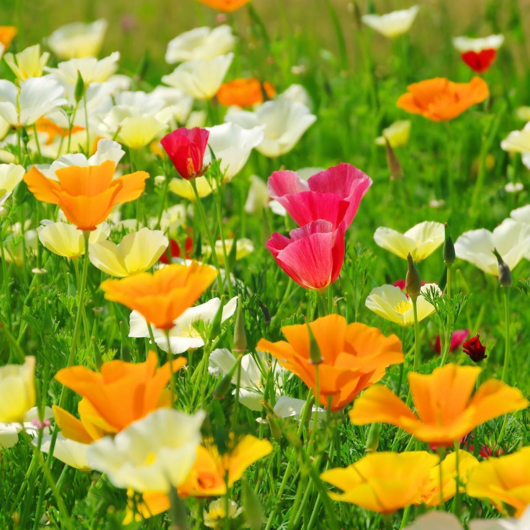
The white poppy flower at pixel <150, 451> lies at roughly 0.497 m from the camera.
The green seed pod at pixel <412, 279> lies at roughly 0.667 m from the camera.
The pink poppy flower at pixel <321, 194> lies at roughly 0.687 m from the camera.
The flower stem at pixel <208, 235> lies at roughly 0.734 m from the camera.
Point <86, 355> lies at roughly 0.688 m from the camera.
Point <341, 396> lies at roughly 0.603 m from the camera.
